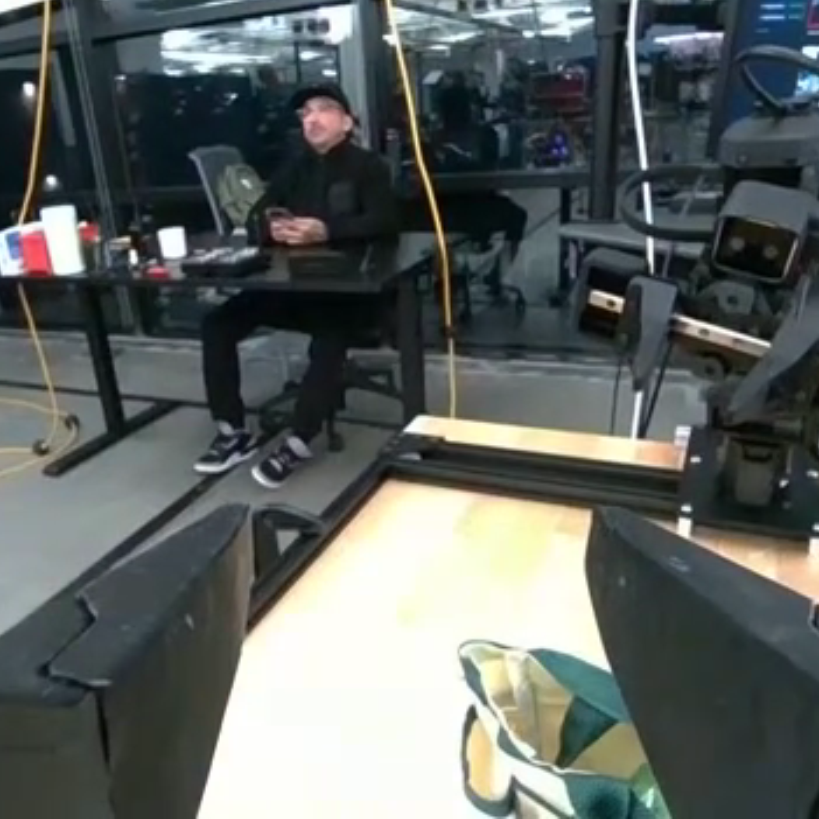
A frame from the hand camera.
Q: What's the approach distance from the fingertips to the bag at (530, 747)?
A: 15.9 cm from the fingertips.
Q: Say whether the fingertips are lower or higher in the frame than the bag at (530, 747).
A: In the frame, the fingertips appear higher than the bag at (530, 747).
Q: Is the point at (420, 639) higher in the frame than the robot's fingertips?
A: No.
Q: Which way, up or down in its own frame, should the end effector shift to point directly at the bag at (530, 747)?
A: Go down.
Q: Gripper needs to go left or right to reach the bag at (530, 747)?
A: Confirmed: right.
